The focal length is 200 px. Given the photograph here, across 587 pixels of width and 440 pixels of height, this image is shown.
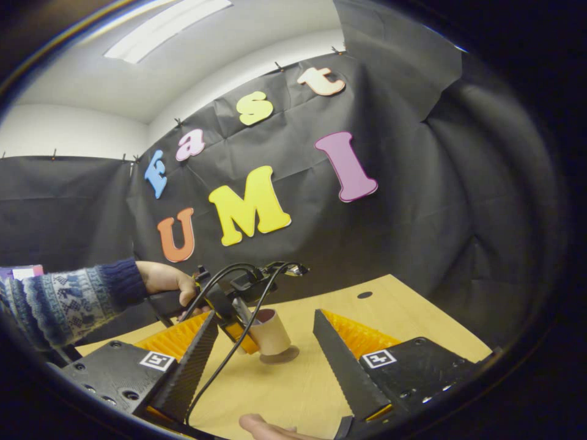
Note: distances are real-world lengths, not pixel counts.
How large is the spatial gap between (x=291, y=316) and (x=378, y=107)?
100.9cm

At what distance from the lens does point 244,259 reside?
820mm

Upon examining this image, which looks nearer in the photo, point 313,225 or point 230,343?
point 230,343

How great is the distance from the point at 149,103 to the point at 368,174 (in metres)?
2.905

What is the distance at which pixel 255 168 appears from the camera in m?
0.860

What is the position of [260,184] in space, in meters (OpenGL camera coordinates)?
(-0.138, 0.173, -0.836)

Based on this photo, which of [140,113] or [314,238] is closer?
[314,238]

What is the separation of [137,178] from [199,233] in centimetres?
96.4

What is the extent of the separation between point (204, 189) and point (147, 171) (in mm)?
748

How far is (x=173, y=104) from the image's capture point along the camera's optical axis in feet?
5.993

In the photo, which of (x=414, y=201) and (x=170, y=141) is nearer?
(x=414, y=201)

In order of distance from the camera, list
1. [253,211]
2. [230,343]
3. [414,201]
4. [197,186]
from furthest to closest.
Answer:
[197,186] > [253,211] > [414,201] > [230,343]

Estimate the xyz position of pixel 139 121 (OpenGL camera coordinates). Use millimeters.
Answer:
(-2194, 1726, -1907)

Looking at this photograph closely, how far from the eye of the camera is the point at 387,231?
2.250 ft

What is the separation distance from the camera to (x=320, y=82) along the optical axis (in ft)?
2.582

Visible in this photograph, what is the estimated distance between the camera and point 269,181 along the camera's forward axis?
0.824m

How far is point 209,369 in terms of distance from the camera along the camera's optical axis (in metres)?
0.294

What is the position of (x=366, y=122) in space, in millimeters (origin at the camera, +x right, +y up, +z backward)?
(320, 460, -699)

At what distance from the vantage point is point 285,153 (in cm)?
82.1

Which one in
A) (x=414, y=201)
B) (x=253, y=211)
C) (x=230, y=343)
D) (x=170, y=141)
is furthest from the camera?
(x=170, y=141)

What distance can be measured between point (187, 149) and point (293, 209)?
2.796 ft

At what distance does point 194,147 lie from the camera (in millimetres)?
1029

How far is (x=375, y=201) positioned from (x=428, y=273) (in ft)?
1.295
